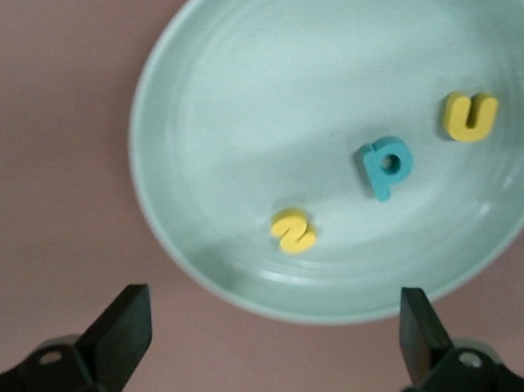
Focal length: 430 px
> Quick one: lateral offset from the jaws to the round mint-green plate at (227, 73)? Answer in inches. Use signs: + is right.
-1.0
> Quick one: lateral offset from the jaws to the green plate at (227, 37)? Answer in inches. Use signs: + is right.
-0.9
> Do the fingers need to come up or go down in the wrist cam's view to aim at the green plate at (227, 37)?
up
> Robot, how far forward along the tool axis is the green plate at (227, 37) from your fingertips? Answer in inches.
1.4
